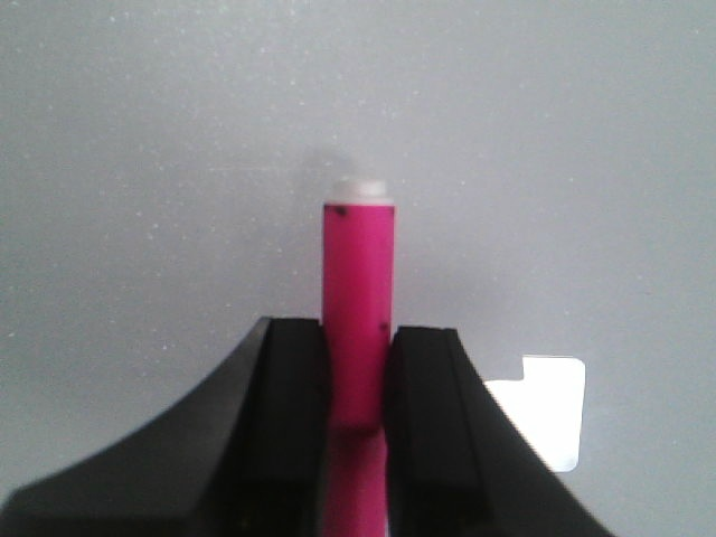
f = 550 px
I want to know how far point (459, 437) is from the camera.
80 millimetres
Find the depth of point (576, 26).
126 millimetres
Point (614, 261) is how far from the camera?
132 millimetres
What's the range from the camera to point (28, 75)?
115 millimetres
Please estimate how far point (576, 26) lies from point (28, 75).
120 millimetres
Give an estimate of the distance between point (382, 278) and point (614, 261).
62 millimetres
Give me the direct distance from point (303, 297) to point (459, 437).
55 millimetres
